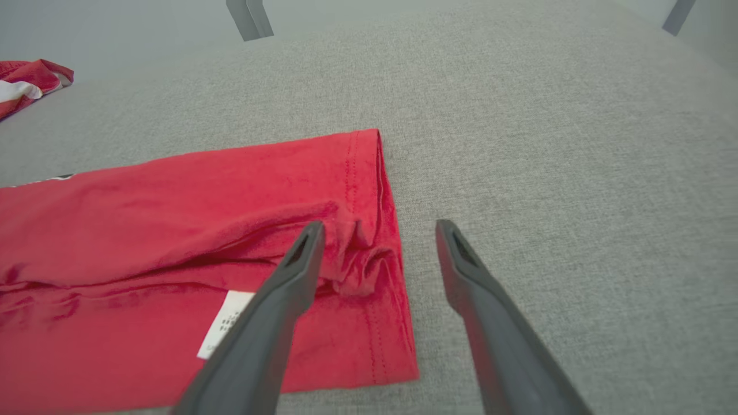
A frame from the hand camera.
<question>Please give distance of the spot at x=543, y=95 from the spot at x=276, y=329. I need it in inches. Tell me briefly.</question>
<answer>Approximately 9.1 in.</answer>
<question>Find out if the spot at x=313, y=42 is farther than 30 in from the camera</question>
<answer>no</answer>
<question>Depth to the spot at x=610, y=377, please. I need it in inches. Tell me briefly.</question>
<answer>Depth: 4.4 in.</answer>
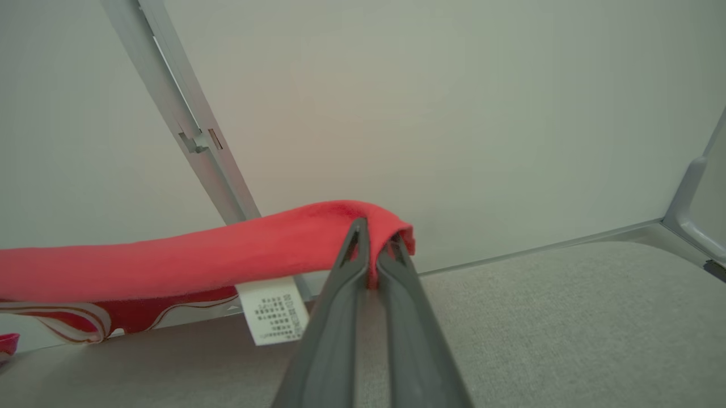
<question>Please give distance of the spot at x=543, y=377 from the spot at x=519, y=51. I need it in inches. Tell me briefly.</question>
<answer>Approximately 18.0 in.</answer>
<question>Find out if the spot at x=153, y=94 is farther than 9 in from the camera</question>
<answer>yes</answer>
<question>Depth to the spot at x=519, y=51, please. I need it in inches. Tell me briefly.</question>
<answer>Depth: 17.3 in.</answer>
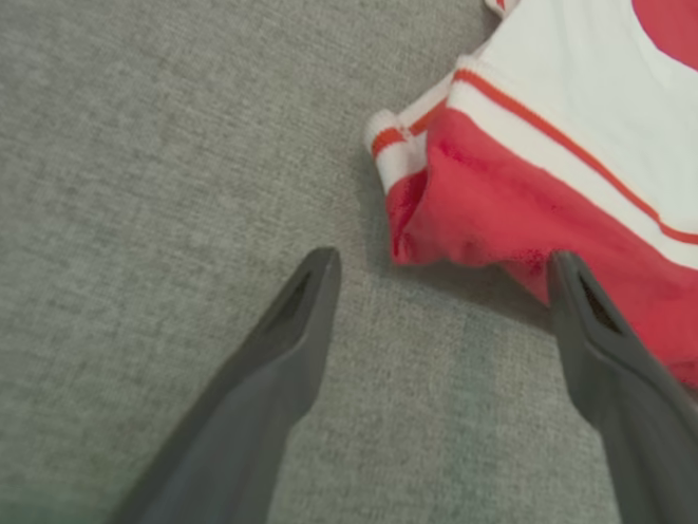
<question>Please give distance of the spot at x=132, y=358 from the spot at x=569, y=36. I need it in inches. Tell me briefly.</question>
<answer>Approximately 5.5 in.</answer>
<question>Find out if the spot at x=132, y=358 is farther than 2 in from the camera</question>
<answer>yes</answer>
<question>Depth to the spot at x=662, y=387, please. I need it in inches. Tell me briefly.</question>
<answer>Depth: 2.7 in.</answer>
